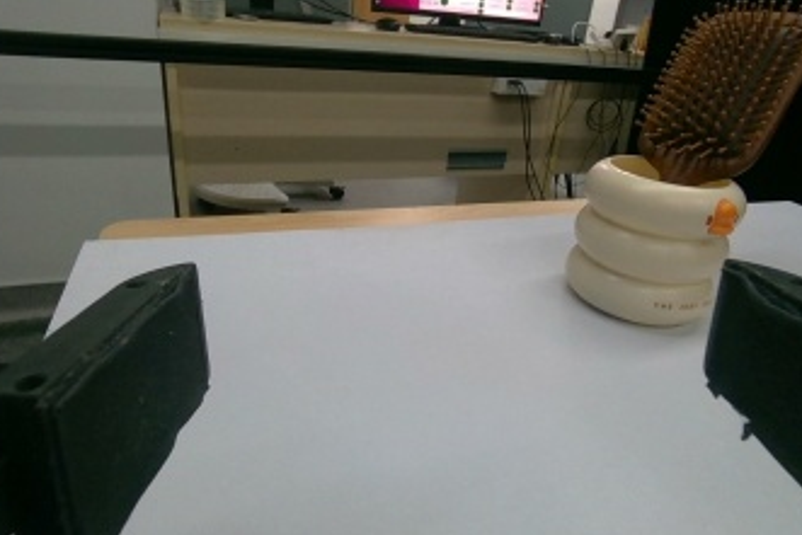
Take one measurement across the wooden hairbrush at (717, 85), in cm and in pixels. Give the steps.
True size ≈ 8.3 cm
Edges: (671, 60), (779, 120)
Size in pixels = sqrt((779 - 671)^2 + (120 - 60)^2) = 124 px
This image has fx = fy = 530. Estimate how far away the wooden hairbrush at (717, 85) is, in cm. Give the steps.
Depth = focal length * true size / size in pixels = 530 * 8.3 / 124 = 35.5 cm
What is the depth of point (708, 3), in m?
1.265
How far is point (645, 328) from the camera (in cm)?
36.0
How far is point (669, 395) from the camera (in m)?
0.294
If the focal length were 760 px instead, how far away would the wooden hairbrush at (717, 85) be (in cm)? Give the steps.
Depth = focal length * true size / size in pixels = 760 * 8.3 / 124 = 50.9 cm
